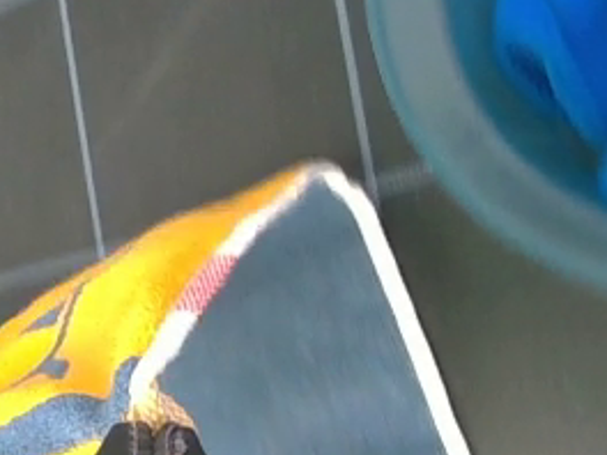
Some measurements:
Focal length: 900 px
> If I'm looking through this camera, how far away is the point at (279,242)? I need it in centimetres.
29.4 centimetres
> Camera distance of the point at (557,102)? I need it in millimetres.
217 millimetres
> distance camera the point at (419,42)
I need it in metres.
0.206 metres
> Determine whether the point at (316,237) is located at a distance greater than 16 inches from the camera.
No
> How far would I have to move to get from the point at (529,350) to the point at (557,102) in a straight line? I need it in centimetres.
8.4 centimetres
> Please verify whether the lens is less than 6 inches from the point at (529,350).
No
